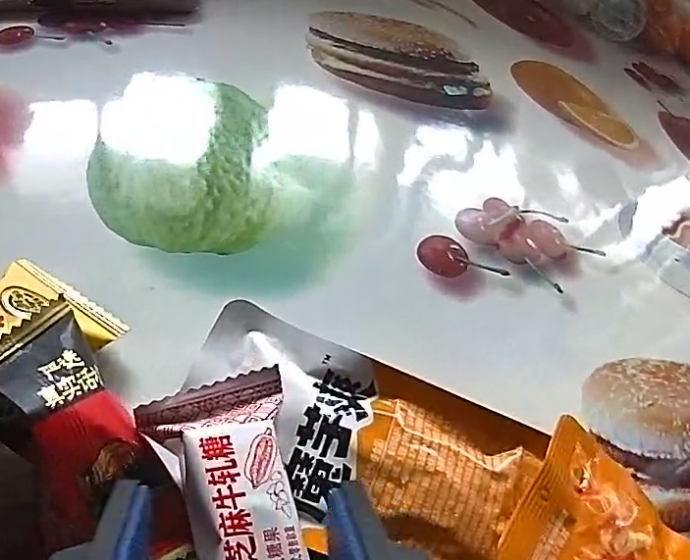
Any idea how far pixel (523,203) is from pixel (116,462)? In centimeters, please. 18 cm
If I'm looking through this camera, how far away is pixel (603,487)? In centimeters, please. 15 cm
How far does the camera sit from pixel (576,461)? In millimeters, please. 153 mm
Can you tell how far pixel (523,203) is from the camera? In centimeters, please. 23 cm
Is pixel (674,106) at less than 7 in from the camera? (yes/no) no
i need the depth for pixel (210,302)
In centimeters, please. 16 cm
